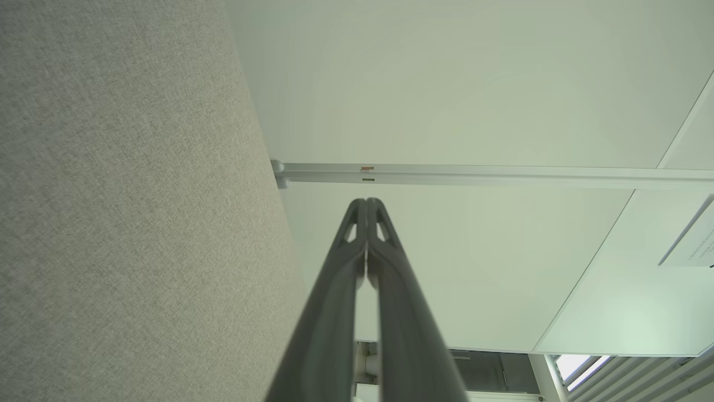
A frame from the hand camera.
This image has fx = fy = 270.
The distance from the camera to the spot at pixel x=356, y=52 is 51.3cm.
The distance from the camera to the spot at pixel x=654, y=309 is 73.4cm.
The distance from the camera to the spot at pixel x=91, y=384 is 15.5cm.
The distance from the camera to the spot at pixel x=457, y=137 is 55.9cm.
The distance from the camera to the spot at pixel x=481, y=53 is 46.3cm.
